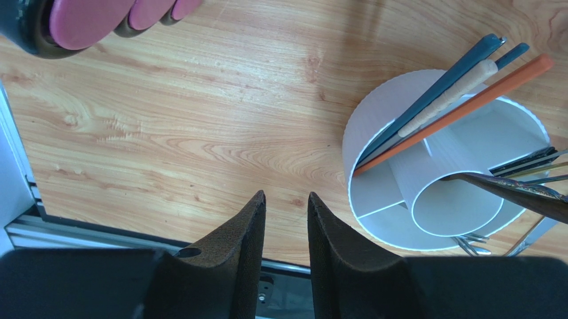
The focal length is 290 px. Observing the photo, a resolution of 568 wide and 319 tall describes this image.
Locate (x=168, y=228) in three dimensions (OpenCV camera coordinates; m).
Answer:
(-0.171, 0.095, 0.412)

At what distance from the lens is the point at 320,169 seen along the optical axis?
1.118 feet

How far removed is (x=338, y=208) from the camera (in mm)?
369

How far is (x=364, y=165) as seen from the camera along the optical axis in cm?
24.6

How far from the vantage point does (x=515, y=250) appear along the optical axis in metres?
0.383

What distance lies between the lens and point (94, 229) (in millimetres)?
429

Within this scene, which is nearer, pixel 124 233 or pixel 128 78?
pixel 128 78

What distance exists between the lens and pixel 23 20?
9.9cm

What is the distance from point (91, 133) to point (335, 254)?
0.365 metres

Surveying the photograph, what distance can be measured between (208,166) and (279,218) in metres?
0.116

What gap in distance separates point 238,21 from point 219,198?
8.40 inches

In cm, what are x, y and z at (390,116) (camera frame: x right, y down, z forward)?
(7.3, -3.2, 20.4)

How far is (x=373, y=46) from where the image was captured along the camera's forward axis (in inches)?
10.42

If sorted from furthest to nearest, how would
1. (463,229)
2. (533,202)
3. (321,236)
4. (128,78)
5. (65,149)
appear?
(65,149) > (128,78) > (463,229) > (533,202) > (321,236)

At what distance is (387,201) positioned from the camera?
23.9 centimetres

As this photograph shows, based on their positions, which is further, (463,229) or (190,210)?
(190,210)

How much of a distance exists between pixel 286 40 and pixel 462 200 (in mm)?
205

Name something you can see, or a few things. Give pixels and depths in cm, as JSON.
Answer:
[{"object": "holder", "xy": [380, 113], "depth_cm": 21.9}]
